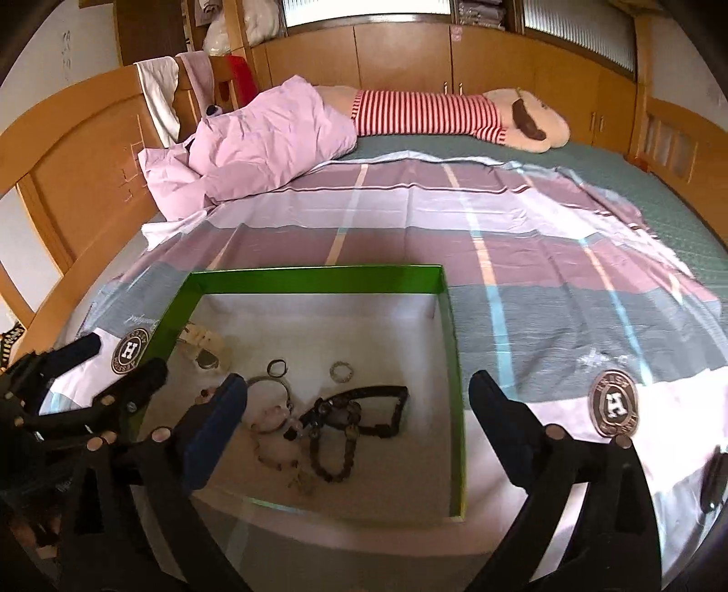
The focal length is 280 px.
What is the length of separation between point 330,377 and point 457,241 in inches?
10.22

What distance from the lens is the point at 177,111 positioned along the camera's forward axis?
0.55 meters

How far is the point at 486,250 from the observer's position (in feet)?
1.18

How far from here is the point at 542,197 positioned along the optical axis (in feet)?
1.39

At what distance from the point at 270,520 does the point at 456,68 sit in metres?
1.34

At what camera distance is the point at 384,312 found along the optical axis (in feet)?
0.93

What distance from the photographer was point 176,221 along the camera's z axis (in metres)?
0.47

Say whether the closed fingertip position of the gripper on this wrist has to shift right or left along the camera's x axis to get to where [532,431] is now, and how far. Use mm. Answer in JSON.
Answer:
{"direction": "right", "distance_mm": 52}

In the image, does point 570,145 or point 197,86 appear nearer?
point 197,86

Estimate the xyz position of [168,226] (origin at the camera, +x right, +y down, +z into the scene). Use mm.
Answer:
(-388, -143, 457)

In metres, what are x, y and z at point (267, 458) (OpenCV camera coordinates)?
(-0.077, 0.136, 0.198)

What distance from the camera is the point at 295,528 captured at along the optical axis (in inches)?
6.15

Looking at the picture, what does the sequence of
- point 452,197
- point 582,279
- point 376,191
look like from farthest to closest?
1. point 376,191
2. point 452,197
3. point 582,279

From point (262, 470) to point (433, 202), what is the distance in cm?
46.7

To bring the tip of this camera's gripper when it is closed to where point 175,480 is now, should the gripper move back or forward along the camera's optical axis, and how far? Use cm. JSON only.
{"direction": "back", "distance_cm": 8.1}

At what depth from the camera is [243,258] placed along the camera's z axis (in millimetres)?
405

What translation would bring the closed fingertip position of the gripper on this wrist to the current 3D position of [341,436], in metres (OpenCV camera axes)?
(-0.017, 0.078, 0.081)

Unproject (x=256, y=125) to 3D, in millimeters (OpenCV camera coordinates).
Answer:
(-248, -413, 550)

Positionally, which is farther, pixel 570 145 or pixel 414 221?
pixel 570 145

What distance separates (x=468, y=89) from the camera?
84.6 cm

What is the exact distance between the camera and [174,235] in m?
0.44

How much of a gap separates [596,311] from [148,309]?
0.63 m

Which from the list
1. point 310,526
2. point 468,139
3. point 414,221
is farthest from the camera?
point 468,139

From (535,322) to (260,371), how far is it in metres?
0.30

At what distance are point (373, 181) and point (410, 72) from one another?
733 millimetres

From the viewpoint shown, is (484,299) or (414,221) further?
(414,221)

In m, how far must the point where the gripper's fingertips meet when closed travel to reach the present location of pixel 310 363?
0.15
